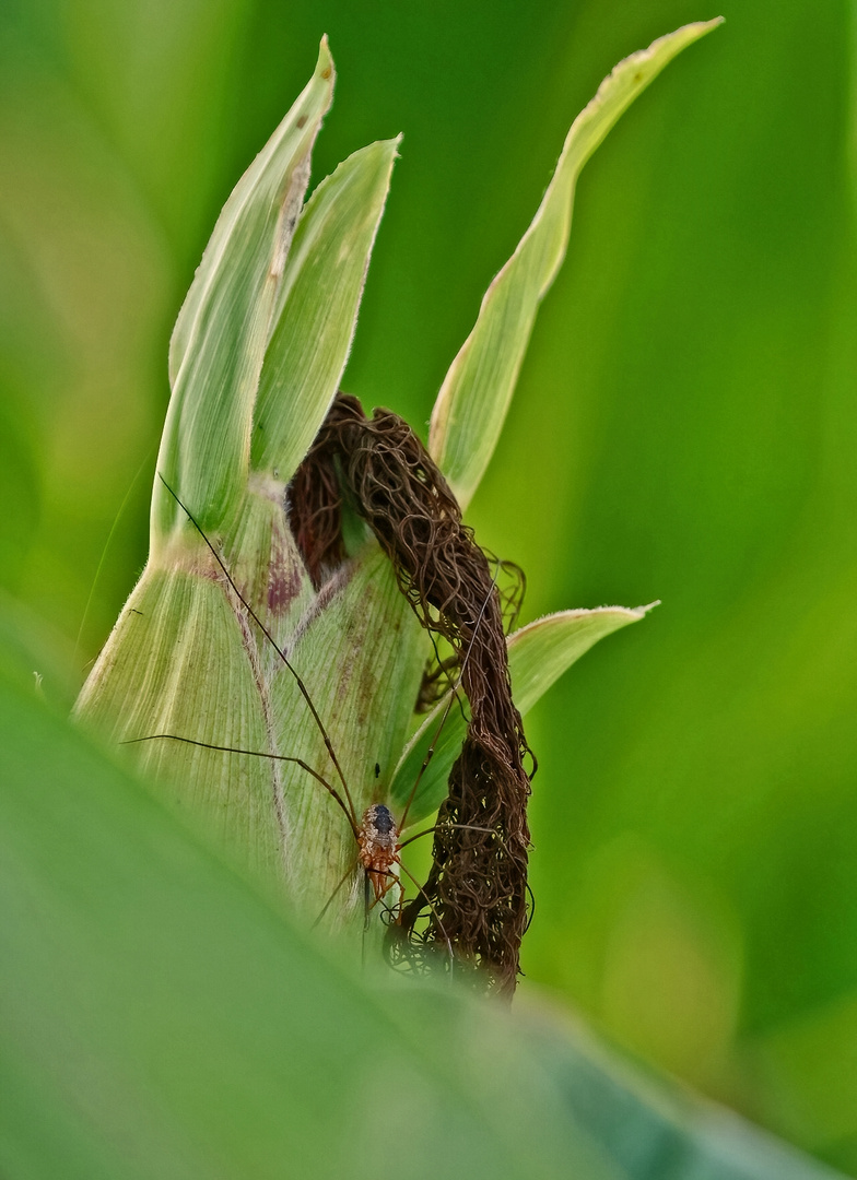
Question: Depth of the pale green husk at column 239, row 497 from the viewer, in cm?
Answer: 11.8

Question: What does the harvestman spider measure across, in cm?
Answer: 3.3

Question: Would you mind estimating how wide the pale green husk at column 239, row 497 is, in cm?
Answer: 4.0

